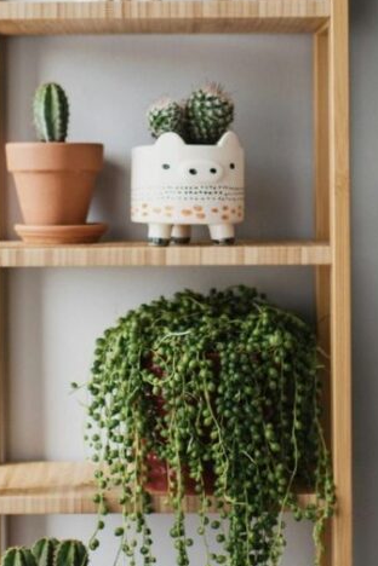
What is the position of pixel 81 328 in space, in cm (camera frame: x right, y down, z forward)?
(-17, 7, 175)

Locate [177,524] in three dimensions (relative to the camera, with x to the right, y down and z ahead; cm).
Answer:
(-2, 32, 151)

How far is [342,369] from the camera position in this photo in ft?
5.01

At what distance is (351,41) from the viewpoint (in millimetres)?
1734

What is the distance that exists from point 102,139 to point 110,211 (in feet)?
0.37

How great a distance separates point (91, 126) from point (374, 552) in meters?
0.80

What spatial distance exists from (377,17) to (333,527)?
770 mm

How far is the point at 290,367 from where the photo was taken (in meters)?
1.51

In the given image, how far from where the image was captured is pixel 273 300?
1.75 m

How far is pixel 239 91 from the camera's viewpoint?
1.73 m

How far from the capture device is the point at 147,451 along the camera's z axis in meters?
1.52

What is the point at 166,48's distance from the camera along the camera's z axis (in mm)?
1725

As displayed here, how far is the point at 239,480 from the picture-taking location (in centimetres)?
150

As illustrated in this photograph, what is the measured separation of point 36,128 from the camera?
63.3 inches

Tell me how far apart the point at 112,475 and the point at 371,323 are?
1.59ft

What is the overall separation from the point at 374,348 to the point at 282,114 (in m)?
0.39

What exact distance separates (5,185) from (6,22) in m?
0.30

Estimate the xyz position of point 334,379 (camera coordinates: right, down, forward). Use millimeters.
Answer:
(196, 129, 1530)
